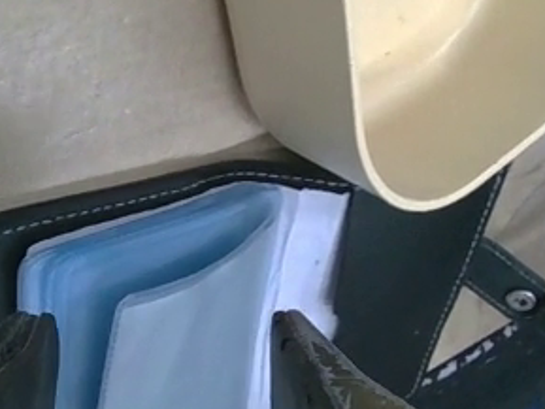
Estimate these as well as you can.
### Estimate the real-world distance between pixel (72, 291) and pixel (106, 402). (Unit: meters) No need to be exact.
0.03 m

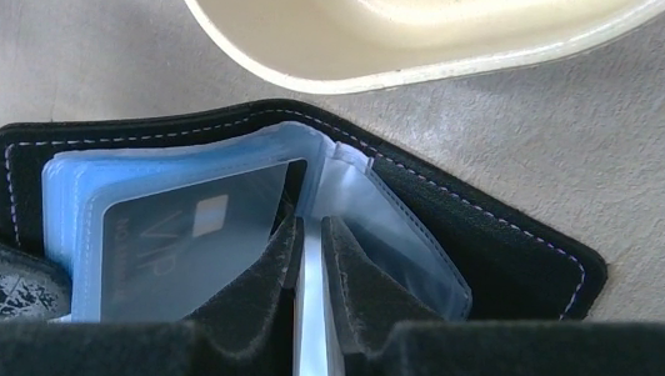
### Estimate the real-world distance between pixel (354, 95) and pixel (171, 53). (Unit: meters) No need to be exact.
0.07 m

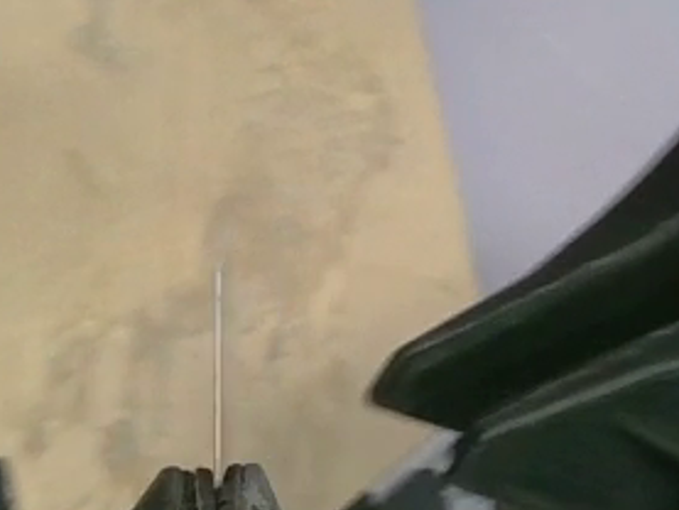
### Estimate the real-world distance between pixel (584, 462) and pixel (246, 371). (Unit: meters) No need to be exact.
0.30 m

